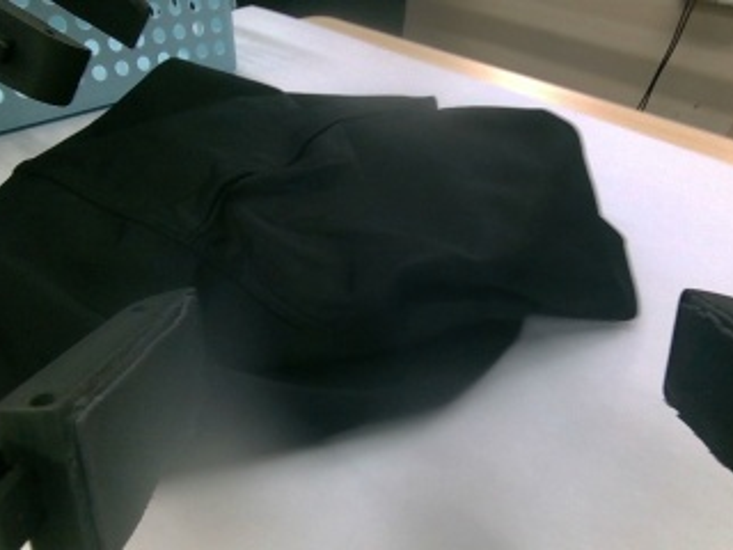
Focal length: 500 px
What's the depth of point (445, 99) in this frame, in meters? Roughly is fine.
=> 0.37 meters
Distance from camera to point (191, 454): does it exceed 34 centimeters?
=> no
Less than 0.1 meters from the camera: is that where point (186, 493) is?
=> no
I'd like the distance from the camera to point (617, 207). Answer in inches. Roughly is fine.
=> 10 inches
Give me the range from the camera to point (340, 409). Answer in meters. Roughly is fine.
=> 0.17 meters
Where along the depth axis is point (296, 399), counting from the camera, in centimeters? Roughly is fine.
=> 17 centimeters
